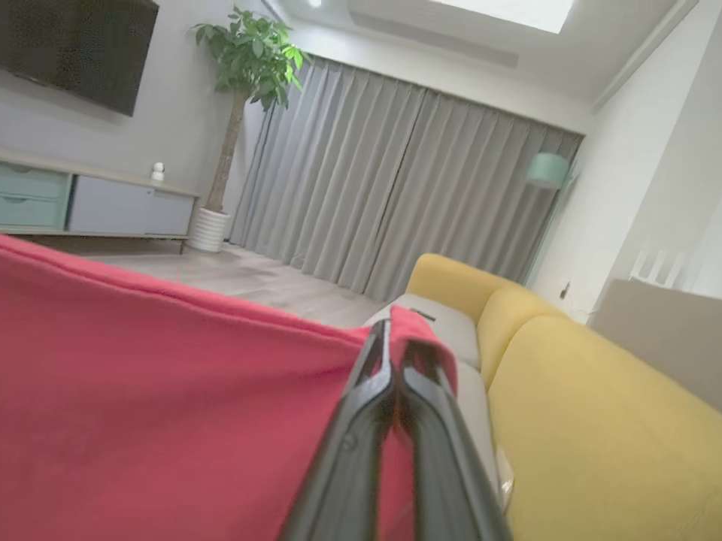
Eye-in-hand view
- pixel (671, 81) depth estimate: 161 cm
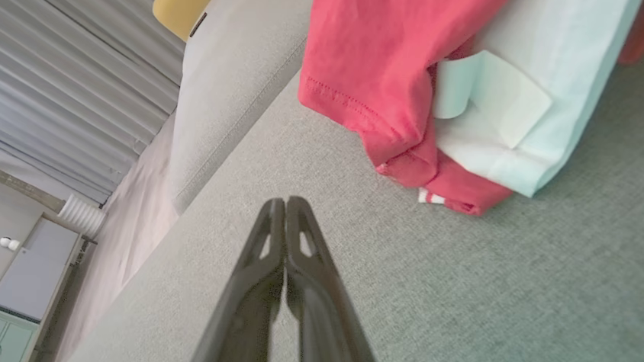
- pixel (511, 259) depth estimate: 15 cm
